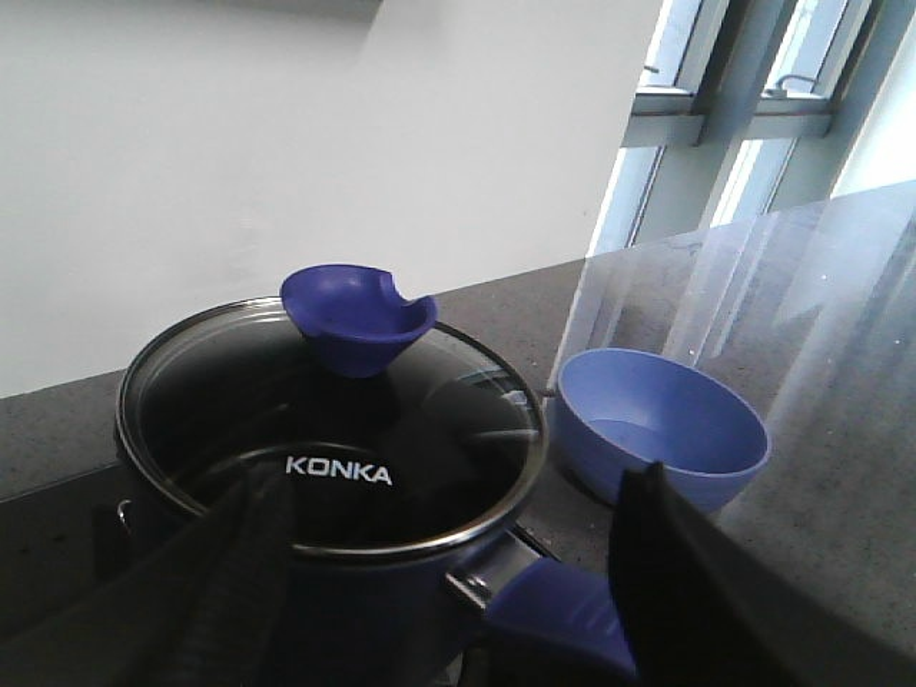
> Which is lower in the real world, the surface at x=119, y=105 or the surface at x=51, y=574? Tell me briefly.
The surface at x=51, y=574 is lower.
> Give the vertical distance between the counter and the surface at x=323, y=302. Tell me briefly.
It's 18.7cm up.
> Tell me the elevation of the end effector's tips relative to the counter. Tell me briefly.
I'd estimate 23.9cm.
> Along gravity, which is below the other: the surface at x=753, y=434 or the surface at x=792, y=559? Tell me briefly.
It's the surface at x=792, y=559.
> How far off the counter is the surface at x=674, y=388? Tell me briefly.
Its height is 5.1cm.
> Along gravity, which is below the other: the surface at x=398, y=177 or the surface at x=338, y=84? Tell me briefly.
The surface at x=398, y=177 is lower.
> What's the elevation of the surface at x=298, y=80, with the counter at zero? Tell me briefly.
It's 20.9cm up.
